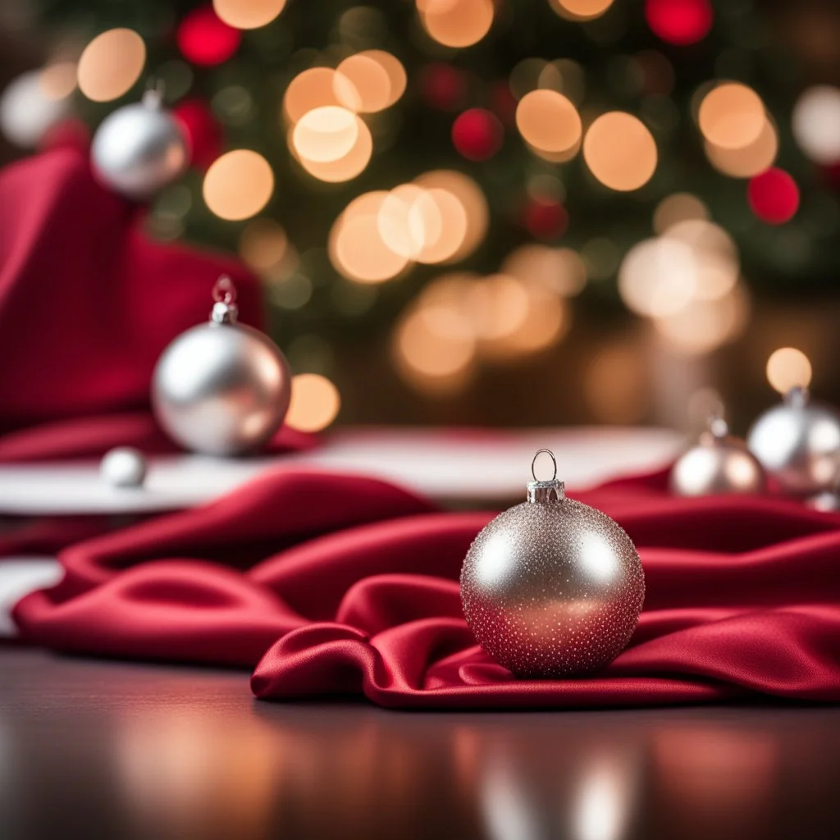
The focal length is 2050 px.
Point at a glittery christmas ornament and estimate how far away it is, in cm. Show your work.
Position in the image: (552, 586)
Endpoints: (540, 449), (560, 676)
Span in the image = √((560 - 540)² + (676 - 449)²) = 228 px
Real span ≈ 8.6 cm
Distance = focal length · real span / span in the image = 2050 · 8.6 / 228 = 77.3 cm
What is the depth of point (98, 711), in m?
0.784
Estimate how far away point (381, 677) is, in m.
0.781
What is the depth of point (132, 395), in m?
0.982
